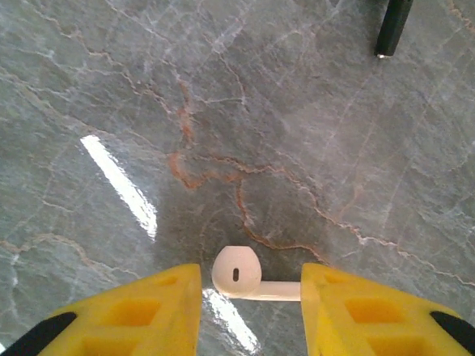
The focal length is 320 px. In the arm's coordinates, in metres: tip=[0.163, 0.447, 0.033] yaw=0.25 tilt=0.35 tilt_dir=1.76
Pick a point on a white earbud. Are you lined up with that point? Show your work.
White earbud: pixel (243, 277)
Going straight down, the gripper lands at: (251, 269)
Offset right in the image ≈ -0.002 m
Offset up in the image ≈ -0.001 m
Image right, in the arm's axes = (cos(yaw), sin(yaw)) = (cos(0.25), sin(0.25)) = (0.969, 0.247)
Image up, in the arm's axes = (-sin(yaw), cos(yaw)) = (-0.247, 0.969)
Move = offset right · image right + offset up · image up = -0.002 · (0.969, 0.247) + (-0.001) · (-0.247, 0.969) = (-0.002, -0.001) m
Target = tip + move = (0.163, 0.447) + (-0.002, -0.001) = (0.161, 0.446) m
Length of the move = √((-0.002)² + (-0.001)²) = 0.002 m
Lined up (within 0.02 m)? 0.002 < 0.02, so yes
